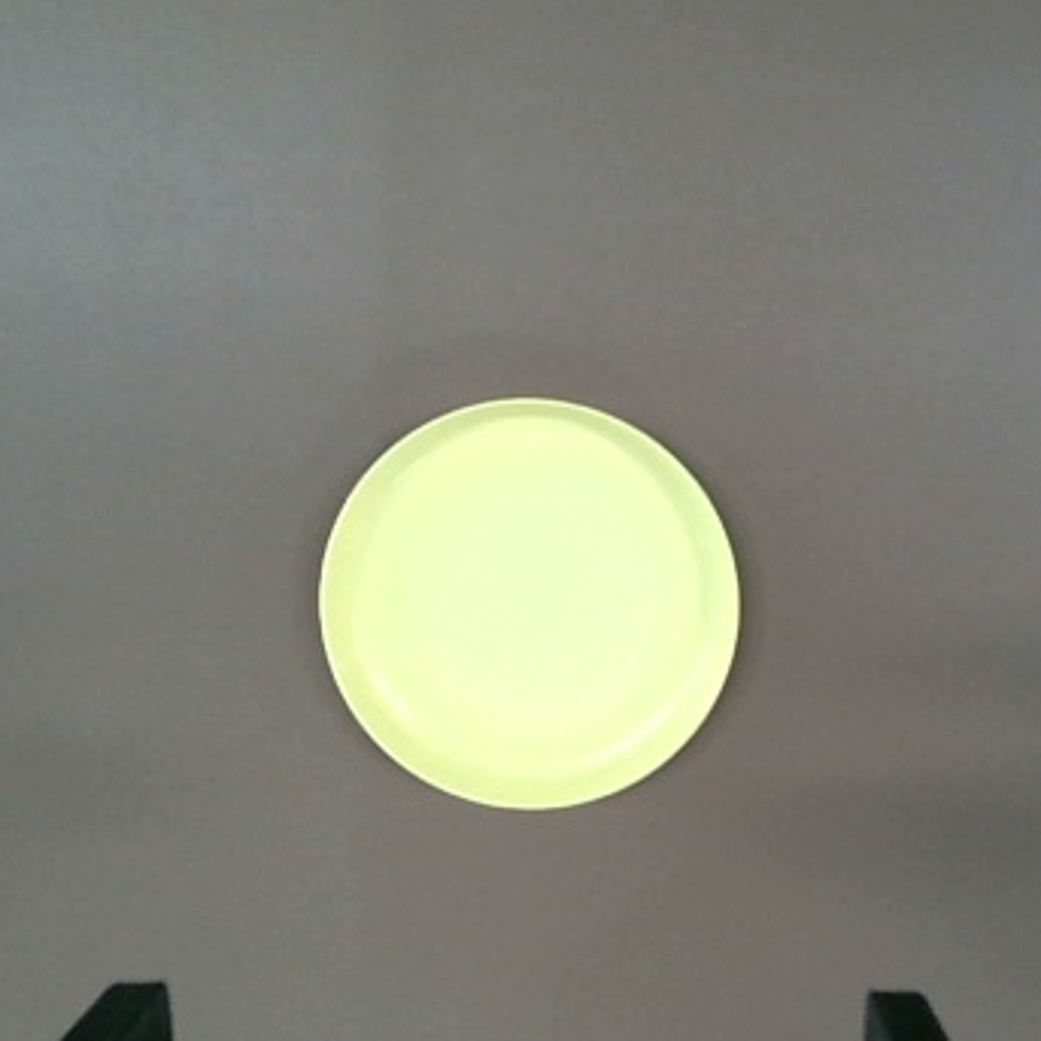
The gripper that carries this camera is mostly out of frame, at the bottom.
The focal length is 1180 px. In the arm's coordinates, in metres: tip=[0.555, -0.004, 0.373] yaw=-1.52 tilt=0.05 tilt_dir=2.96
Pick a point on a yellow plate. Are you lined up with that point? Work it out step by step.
Yellow plate: pixel (529, 605)
Where the gripper would land: (585, 591)
Offset right in the image ≈ -0.025 m
Offset up in the image ≈ -0.006 m
Image right, in the arm's axes = (cos(yaw), sin(yaw)) = (cos(-1.52), sin(-1.52)) = (0.051, -0.999)
Image up, in the arm's axes = (-sin(yaw), cos(yaw)) = (0.999, 0.051)
Move = offset right · image right + offset up · image up = -0.025 · (0.051, -0.999) + (-0.006) · (0.999, 0.051) = (-0.007, 0.025) m
New position = tip + move = (0.555, -0.004) + (-0.007, 0.025) = (0.548, 0.021) m
Length of the move = √((-0.007)² + 0.025²) = 0.026 m
Lined up (within 0.02 m)? 0.026 ≥ 0.02, so no
